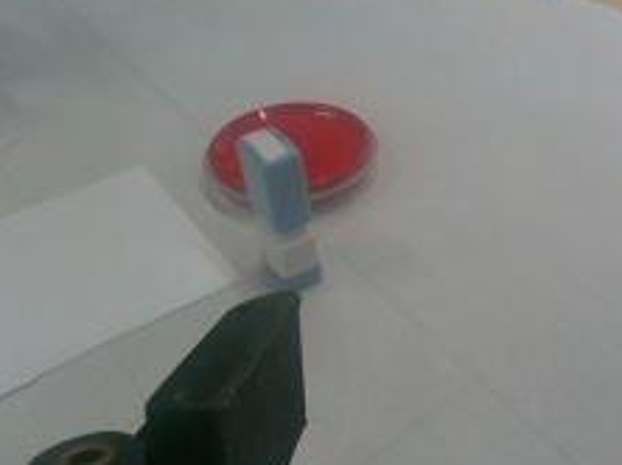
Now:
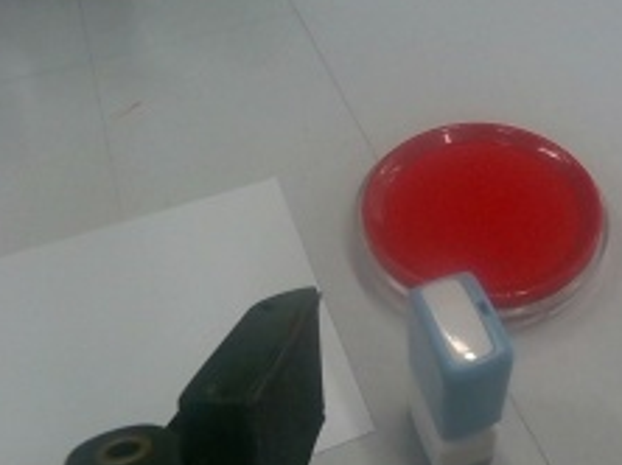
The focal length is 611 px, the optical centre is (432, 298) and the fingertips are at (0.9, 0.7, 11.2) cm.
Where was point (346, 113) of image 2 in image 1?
[185, 120]
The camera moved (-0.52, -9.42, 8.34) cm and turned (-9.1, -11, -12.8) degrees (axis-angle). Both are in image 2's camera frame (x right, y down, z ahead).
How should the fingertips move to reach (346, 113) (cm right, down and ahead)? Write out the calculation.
In image 1: (185, 120)
Lens distortion: small
With the camera's turn undone = (185, 120) rotated by (9.1, 11, 12.8) degrees = (357, -18)
Shift in y = -18 - 113 = -131 px
Pixels from centre = -18 - 298 = -316 px
Depth = (focal length · move down - pixels from centre · move ahead) / shift = (611 · (-9.42) - (-316) · 8.34) / (-131) = (-5755.62 - (-2635.44)) / (-131) = -3120.18 / (-131) = 23.8 cm
Right of the camera = (x - centre x) · depth / focal length = (346 - 432) · 23.8 / 611 = -3.3 cm
Down from the camera = (y - centre y) · depth / focal length = (113 - 298) · 23.8 / 611 = -7.2 cm
Offset = (right, down, depth) - fingertips = (-3.3, -7.2, 23.8) - (0.9, 0.7, 11.2) = (-4.2, -7.9, 12.6) cm
Would closing now pinch that exact spot? no
